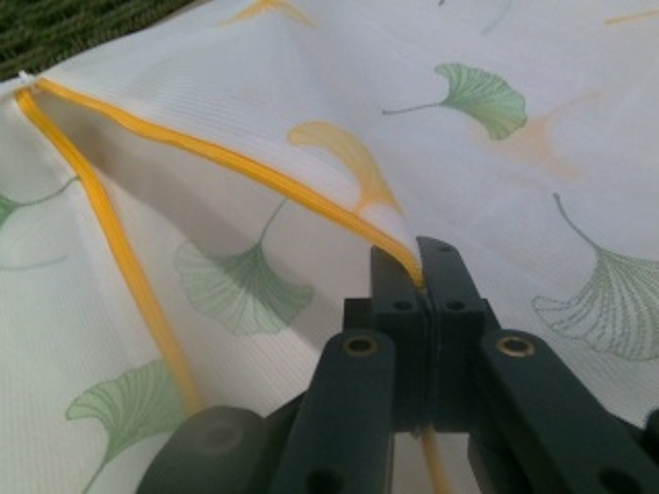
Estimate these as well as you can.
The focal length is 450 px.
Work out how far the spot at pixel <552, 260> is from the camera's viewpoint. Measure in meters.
That's 0.139 meters.

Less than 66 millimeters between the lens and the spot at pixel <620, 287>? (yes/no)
No

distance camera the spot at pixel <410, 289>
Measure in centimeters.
It's about 8.5 centimeters away.

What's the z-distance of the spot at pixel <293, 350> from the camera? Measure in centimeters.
It's about 13.3 centimeters away.

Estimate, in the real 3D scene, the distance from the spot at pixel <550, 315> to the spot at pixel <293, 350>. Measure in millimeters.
That's roughly 77 millimeters.

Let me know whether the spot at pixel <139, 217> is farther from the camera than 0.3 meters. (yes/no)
No

